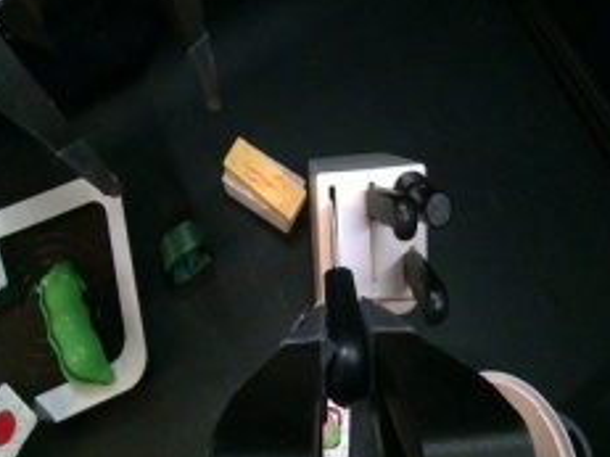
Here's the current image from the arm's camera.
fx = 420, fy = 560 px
- Sanity check: how long is the wooden block really, in millimetres? No need to be exact.
= 76
- Estimate the camera's range to the wooden block. I need it in millimetres. No need to be exact.
= 369
